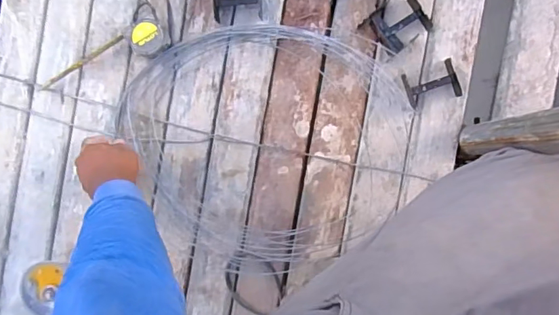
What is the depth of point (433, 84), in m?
0.741
